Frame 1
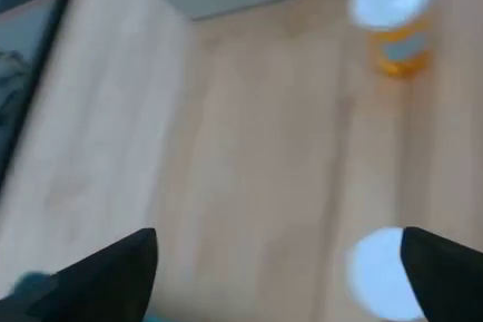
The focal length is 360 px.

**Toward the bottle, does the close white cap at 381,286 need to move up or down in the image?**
up

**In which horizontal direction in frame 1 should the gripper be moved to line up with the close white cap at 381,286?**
right

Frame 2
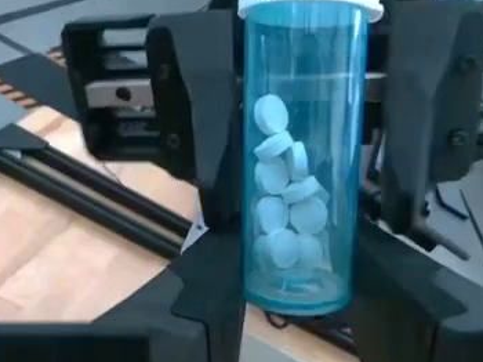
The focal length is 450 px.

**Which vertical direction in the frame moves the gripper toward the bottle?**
up

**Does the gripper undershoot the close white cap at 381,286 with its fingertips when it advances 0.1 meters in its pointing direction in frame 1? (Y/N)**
N

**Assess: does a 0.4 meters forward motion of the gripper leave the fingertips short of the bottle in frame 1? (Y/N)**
N

